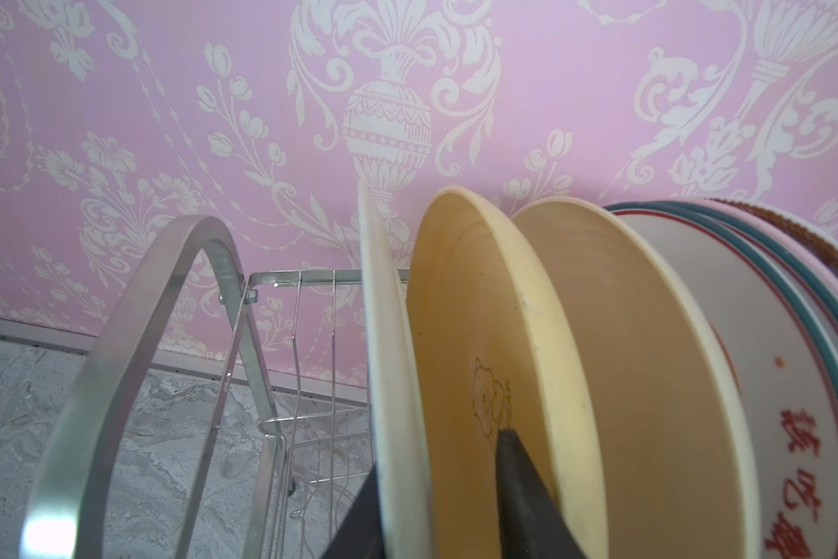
Question: If the cream plate near (805, 415) were nudged away from the picture's centre line, which way would it travel, right or left?
Answer: right

Question: If you were aiming the camera, would you swing it left or right to put the cream plate near (805, 415) dead centre?
Answer: right

